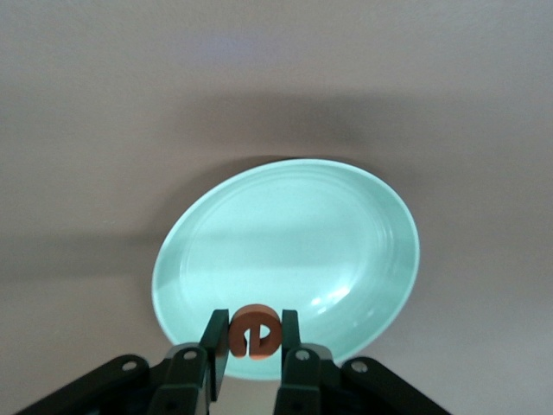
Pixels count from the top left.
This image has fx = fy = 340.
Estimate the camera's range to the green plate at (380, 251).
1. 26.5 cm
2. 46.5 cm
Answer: 1
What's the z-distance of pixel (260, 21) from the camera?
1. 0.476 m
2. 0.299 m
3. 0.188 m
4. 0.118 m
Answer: 3
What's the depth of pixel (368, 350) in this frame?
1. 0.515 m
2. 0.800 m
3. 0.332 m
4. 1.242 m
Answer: 3
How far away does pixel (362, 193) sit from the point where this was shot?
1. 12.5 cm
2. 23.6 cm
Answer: 2
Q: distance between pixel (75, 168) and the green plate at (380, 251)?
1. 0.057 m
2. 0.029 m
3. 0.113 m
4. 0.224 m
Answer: 4
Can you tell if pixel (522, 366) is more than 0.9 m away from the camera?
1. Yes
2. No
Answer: 2
